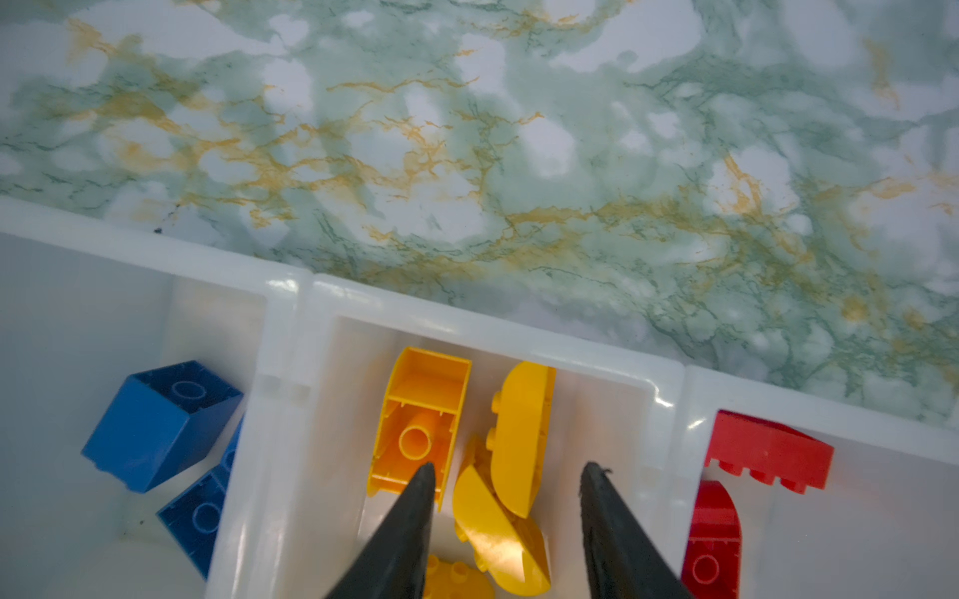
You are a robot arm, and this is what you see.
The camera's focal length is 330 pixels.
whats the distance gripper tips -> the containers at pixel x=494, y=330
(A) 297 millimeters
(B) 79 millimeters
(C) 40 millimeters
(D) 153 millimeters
C

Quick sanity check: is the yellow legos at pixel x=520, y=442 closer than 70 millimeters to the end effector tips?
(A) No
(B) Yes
B

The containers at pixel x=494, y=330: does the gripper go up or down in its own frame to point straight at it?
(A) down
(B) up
B

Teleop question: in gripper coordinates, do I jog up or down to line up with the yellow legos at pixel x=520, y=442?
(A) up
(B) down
B

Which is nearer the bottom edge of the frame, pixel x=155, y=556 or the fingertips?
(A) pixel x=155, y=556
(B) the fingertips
A

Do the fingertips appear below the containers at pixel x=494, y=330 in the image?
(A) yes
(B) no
A

